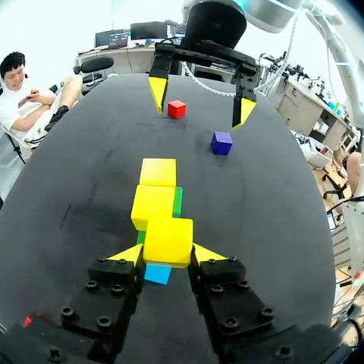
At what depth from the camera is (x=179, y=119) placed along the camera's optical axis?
1.136 feet

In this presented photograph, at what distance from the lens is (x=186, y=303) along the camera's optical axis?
146 mm

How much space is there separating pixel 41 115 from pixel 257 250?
1.398 metres

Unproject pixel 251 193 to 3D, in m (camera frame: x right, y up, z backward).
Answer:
(0.116, -0.019, -0.247)

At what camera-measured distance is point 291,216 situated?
0.755ft

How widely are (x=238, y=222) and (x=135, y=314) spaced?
0.598 ft

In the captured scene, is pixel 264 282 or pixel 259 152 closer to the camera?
pixel 264 282

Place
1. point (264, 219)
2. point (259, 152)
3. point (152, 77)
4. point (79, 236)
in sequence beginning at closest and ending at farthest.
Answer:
point (152, 77)
point (79, 236)
point (264, 219)
point (259, 152)

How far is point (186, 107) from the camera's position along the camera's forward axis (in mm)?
385

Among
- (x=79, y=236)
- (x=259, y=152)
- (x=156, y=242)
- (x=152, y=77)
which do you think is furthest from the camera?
(x=259, y=152)

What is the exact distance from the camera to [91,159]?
0.251m

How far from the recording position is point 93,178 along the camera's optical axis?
0.752ft

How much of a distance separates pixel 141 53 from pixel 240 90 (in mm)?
2642

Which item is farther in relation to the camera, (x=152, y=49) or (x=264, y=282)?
(x=152, y=49)

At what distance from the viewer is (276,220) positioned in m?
0.223

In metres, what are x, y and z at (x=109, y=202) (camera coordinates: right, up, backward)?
(-0.103, -0.029, -0.210)

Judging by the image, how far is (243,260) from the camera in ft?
0.600

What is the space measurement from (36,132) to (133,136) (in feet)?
3.263

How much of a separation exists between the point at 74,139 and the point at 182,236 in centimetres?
32.0

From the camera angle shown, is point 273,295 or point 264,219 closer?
point 273,295

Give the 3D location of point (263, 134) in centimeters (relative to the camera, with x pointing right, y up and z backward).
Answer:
(21.2, 12.1, -36.1)

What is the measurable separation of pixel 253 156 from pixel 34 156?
483 mm

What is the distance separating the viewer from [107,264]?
0.229 ft
